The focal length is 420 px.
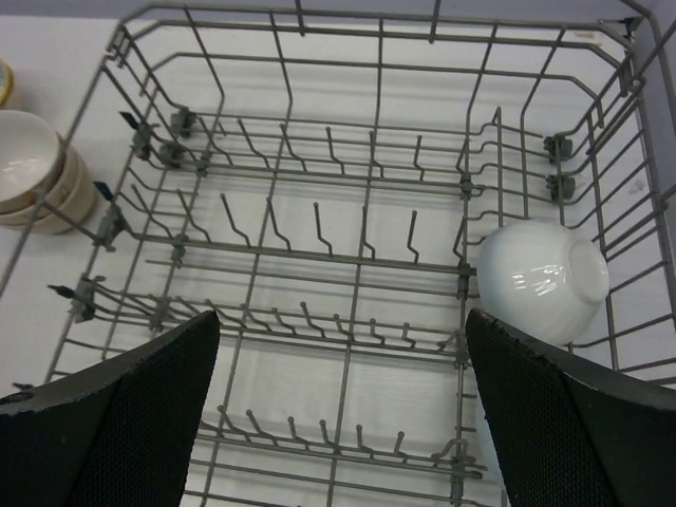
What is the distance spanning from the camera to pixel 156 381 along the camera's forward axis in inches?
3.93

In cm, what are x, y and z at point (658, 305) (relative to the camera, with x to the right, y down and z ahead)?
(32.0, 4.7, 42.0)

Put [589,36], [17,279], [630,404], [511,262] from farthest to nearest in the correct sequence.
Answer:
[589,36] > [17,279] > [511,262] > [630,404]

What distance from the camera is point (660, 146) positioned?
494mm

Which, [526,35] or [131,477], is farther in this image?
[526,35]

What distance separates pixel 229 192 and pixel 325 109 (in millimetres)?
163

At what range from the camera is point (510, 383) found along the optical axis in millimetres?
112

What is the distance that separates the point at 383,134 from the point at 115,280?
362 mm

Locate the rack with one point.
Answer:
(318, 254)

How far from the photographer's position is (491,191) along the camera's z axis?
0.475m

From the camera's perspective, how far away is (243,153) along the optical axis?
20.21 inches

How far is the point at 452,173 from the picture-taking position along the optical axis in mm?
489

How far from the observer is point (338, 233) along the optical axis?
470mm

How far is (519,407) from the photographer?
107 millimetres

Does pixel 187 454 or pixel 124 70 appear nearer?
pixel 187 454

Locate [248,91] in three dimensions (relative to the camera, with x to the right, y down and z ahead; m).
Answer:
(-0.130, -0.224, 0.549)

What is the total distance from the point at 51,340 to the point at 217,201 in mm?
239

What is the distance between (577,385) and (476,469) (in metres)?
0.337
